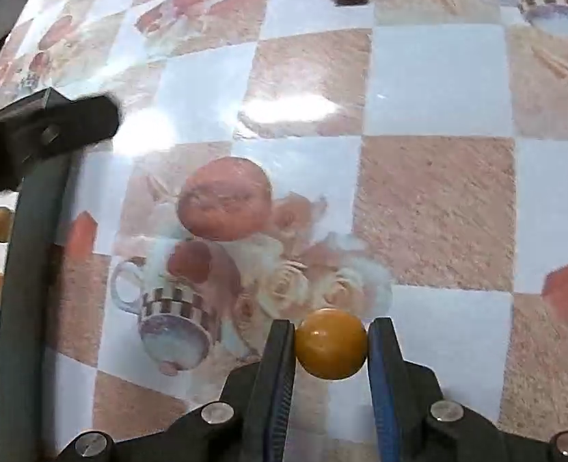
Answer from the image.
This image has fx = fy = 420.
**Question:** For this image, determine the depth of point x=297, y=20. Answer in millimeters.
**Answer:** In camera coordinates, point x=297, y=20 has a depth of 212 millimeters.

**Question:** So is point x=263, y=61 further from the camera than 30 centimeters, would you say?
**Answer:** No.

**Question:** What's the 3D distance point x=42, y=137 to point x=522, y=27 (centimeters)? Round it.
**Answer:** Point x=522, y=27 lies at a distance from point x=42, y=137 of about 21 centimeters.

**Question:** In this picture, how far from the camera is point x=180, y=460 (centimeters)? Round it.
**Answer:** Along the camera's viewing axis, point x=180, y=460 is 6 centimeters out.

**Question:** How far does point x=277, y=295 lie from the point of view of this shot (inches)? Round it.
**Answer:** Measured from the camera, point x=277, y=295 is 7 inches away.

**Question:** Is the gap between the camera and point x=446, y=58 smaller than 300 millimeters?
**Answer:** Yes.

